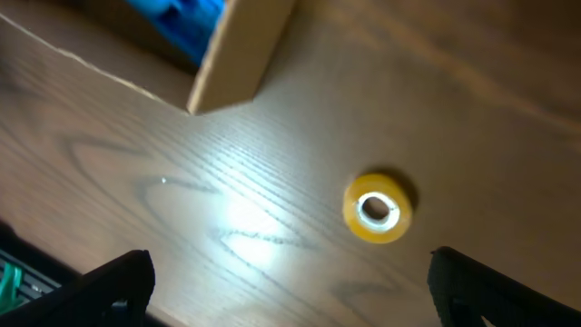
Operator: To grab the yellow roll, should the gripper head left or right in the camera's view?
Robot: right
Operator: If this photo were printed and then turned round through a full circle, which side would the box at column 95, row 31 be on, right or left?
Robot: left
